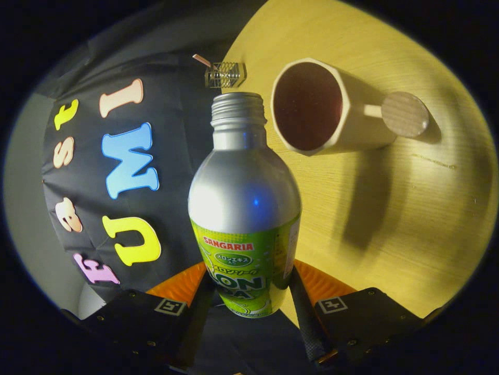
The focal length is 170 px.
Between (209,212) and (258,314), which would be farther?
(258,314)

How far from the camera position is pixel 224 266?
8.7 centimetres

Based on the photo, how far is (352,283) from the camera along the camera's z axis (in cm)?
18.8

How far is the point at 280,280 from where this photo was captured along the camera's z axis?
100 millimetres

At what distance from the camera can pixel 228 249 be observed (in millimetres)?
80

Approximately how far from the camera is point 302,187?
28.9cm

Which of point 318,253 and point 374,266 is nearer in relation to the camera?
point 374,266

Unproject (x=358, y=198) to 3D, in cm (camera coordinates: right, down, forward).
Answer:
(13.6, 1.4, 18.1)

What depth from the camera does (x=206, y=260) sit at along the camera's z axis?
9.6cm

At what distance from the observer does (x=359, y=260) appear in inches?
7.16

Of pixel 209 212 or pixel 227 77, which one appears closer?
pixel 209 212

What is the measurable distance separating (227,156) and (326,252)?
26.4cm

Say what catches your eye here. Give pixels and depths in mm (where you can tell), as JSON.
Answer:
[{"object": "wooden table", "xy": [407, 218]}, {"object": "silver bottle", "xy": [245, 197], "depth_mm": 74}, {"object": "round wooden disc", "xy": [405, 114]}, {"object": "beige faceted cup", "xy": [356, 130]}]

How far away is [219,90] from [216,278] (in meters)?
0.83

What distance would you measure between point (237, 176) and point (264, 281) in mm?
77

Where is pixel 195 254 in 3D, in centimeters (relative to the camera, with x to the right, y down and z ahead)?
(-26.1, 36.5, 73.2)

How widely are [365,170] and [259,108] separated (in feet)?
0.51

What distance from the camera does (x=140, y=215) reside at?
64.9cm
